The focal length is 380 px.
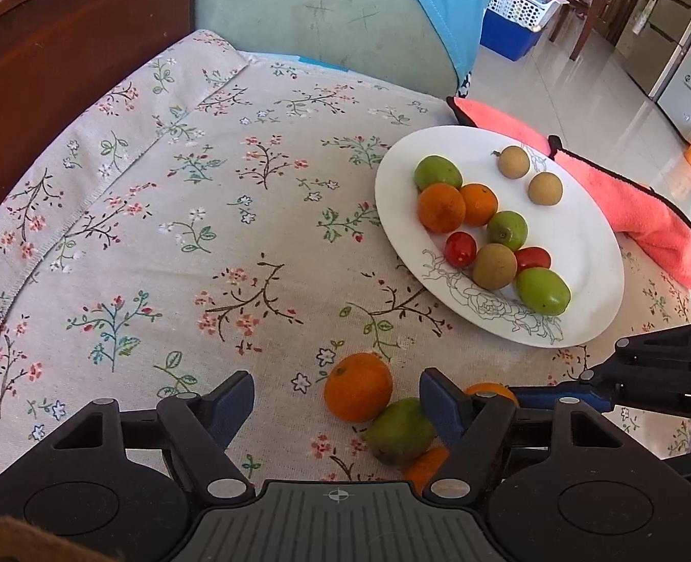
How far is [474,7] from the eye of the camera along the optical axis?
29.3cm

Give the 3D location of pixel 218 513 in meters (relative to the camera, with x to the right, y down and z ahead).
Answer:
(-0.020, 0.037, 0.050)

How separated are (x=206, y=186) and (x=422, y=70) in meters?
0.270

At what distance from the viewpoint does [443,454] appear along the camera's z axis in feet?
0.492

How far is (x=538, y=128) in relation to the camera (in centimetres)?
107.4

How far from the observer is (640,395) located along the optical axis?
0.127 metres

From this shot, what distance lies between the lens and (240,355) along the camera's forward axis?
182 millimetres

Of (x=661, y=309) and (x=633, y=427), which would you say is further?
(x=661, y=309)

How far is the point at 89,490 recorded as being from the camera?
4.9 cm

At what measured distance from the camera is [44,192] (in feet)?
0.601

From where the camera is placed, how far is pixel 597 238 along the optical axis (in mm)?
263

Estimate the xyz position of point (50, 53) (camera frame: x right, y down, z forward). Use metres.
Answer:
(-0.203, -0.158, 0.168)

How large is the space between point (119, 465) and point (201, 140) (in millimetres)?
266

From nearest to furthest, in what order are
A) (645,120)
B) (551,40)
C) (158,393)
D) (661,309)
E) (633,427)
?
(158,393), (633,427), (661,309), (645,120), (551,40)

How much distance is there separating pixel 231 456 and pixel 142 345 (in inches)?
2.85

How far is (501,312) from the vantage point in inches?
8.25

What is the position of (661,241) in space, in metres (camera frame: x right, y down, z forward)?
(0.319, -0.041, 0.285)

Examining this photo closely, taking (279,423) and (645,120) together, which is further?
(645,120)

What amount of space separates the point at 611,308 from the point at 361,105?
0.280 meters

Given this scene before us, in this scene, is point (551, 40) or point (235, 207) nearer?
point (235, 207)

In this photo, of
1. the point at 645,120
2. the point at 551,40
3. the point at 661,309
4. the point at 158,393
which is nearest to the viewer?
the point at 158,393

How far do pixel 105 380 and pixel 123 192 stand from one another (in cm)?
13.6

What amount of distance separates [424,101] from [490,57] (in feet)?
4.622
